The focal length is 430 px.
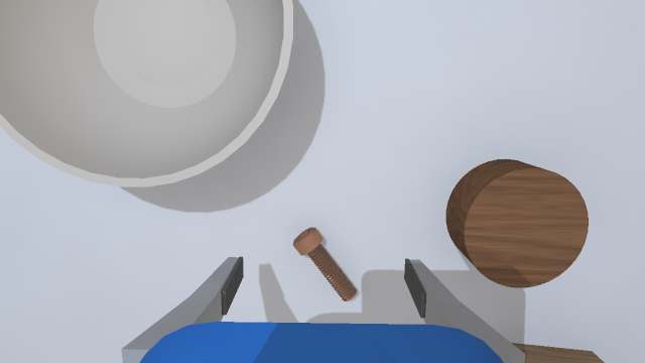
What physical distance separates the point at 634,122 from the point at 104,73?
0.732 ft

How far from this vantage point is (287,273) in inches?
7.71

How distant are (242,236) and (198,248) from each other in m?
0.021

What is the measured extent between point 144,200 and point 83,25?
74 mm

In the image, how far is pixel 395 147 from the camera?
18.5 centimetres

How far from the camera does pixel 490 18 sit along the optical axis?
17.5 centimetres

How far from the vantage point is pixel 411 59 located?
0.178 m

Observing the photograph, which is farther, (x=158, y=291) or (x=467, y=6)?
(x=158, y=291)

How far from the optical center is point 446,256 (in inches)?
7.69

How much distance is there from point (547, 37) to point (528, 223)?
7.8 cm

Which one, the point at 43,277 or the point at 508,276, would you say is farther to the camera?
the point at 43,277

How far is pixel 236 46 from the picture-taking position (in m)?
0.171

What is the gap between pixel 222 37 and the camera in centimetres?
17.1

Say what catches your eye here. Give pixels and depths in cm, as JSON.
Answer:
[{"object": "bolt", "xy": [324, 262], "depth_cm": 18.5}, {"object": "bowl", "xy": [139, 83], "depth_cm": 17.4}, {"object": "cylinder", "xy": [517, 222], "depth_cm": 16.7}]

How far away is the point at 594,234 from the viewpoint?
194 mm

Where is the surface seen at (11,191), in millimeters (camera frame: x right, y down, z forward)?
(-135, 4, 186)

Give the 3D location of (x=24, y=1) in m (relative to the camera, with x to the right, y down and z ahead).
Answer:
(-0.105, -0.063, 0.150)
